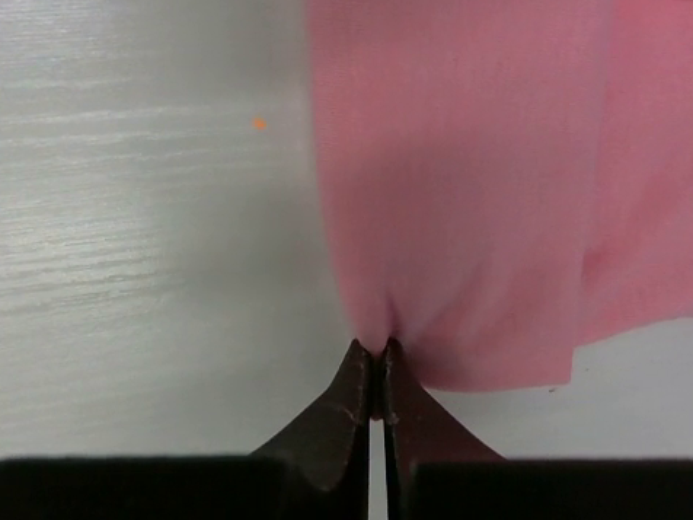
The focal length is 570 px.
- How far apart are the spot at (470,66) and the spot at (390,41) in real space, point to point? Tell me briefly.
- Taking depth into account, the spot at (470,66) and the spot at (390,41) are 0.8 inches apart.
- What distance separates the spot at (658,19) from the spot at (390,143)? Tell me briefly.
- Taking depth into account, the spot at (658,19) and the spot at (390,143) are 3.1 inches apart.
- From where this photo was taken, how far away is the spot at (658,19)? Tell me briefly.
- The camera is separated from the spot at (658,19) by 5.7 inches.
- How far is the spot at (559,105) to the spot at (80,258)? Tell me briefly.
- The straight-line distance between the spot at (559,105) and the spot at (80,258) is 4.9 inches.
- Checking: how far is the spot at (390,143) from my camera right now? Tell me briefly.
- The depth of the spot at (390,143) is 5.7 inches.
